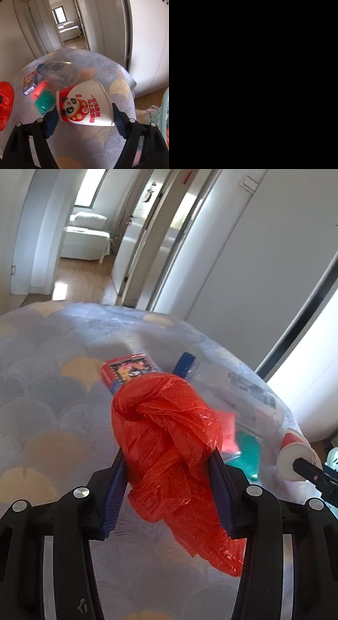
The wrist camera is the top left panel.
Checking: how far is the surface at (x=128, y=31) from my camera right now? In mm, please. 304 mm.
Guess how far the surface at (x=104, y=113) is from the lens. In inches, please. 3.7 in.
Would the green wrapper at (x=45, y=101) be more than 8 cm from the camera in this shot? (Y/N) Y.
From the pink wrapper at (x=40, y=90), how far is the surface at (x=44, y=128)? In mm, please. 139 mm.
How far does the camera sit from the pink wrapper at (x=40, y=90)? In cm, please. 18.0 cm.
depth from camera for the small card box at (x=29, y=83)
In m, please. 0.220 m.
